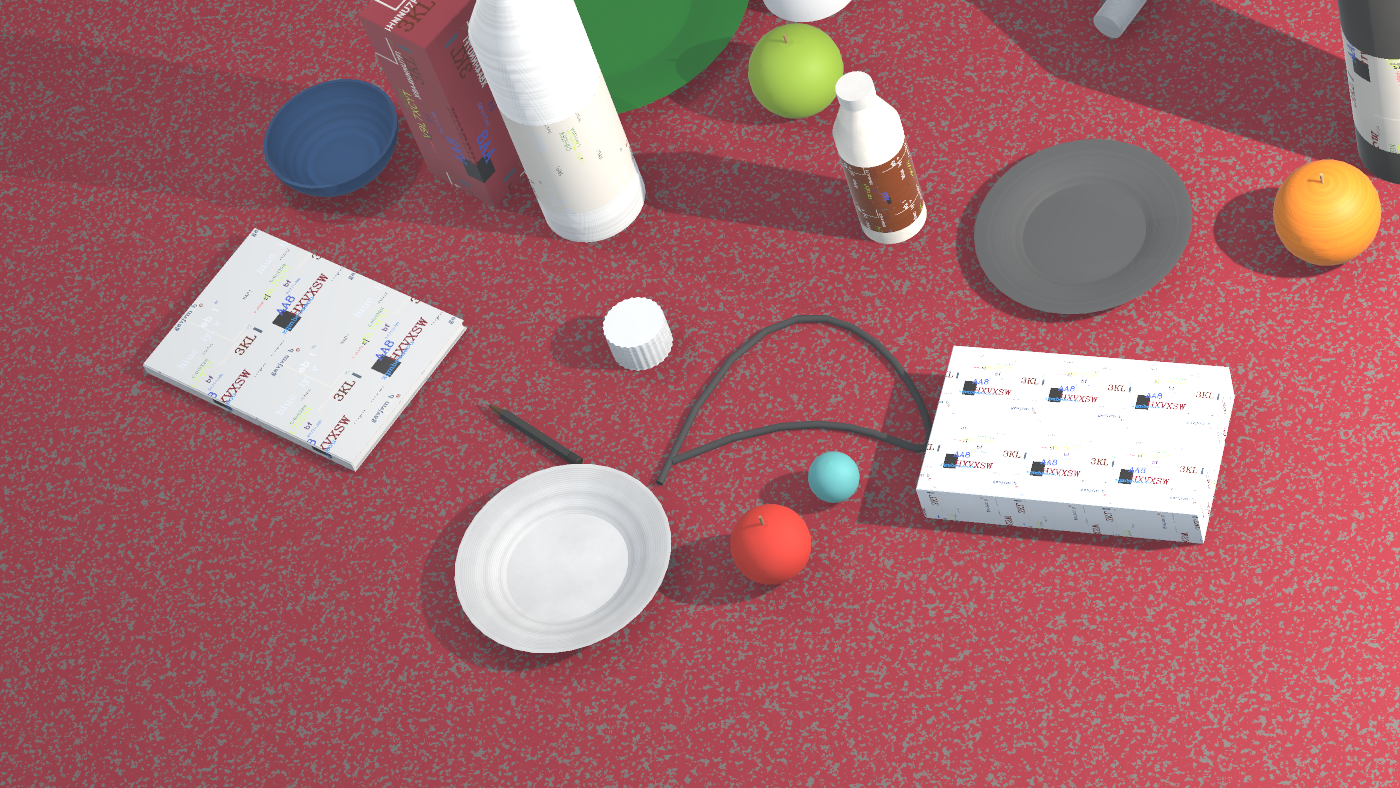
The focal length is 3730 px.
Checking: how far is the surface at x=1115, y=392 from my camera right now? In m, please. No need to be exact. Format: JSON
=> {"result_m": 2.8}
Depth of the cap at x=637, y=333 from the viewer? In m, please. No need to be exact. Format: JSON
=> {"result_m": 3.0}
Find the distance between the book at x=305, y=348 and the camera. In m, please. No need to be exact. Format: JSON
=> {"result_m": 3.1}
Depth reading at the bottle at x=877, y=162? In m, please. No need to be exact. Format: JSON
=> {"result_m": 2.9}
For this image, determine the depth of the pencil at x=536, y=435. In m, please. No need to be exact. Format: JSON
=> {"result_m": 3.0}
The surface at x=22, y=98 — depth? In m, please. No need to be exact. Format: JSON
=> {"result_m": 3.3}
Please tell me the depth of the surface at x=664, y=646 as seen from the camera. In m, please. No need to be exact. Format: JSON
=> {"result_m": 2.9}
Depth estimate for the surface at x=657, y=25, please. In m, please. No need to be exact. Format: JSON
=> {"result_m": 3.2}
